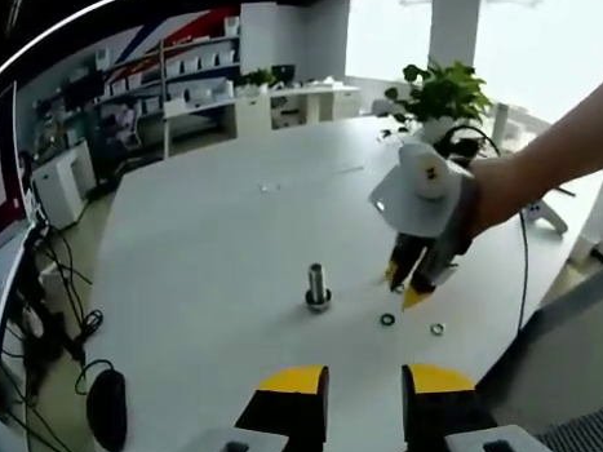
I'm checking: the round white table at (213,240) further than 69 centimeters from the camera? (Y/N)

N

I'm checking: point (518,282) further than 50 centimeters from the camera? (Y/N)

N

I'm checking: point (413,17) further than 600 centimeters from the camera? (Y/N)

N

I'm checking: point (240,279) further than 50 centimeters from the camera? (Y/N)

N

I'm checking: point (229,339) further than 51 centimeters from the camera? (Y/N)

N

